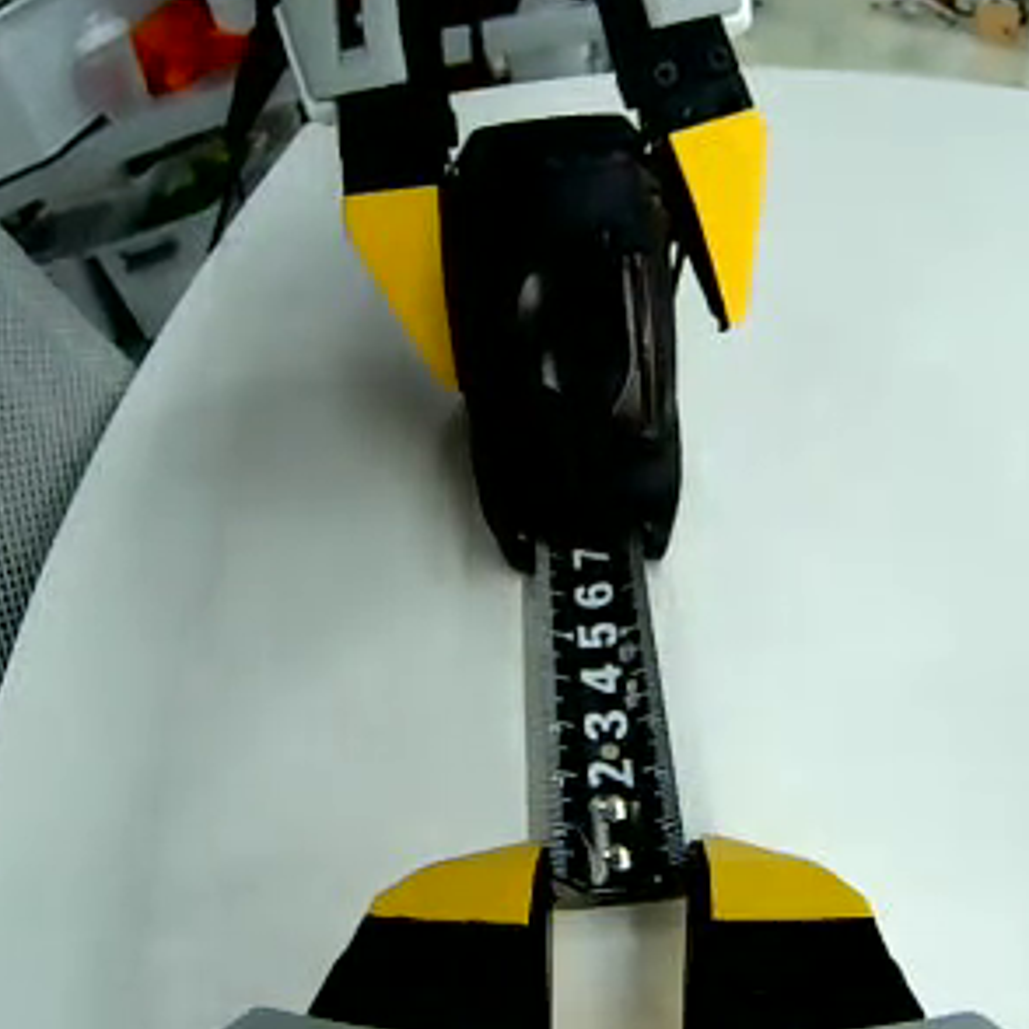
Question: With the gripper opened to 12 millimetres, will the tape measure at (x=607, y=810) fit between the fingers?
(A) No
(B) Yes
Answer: A

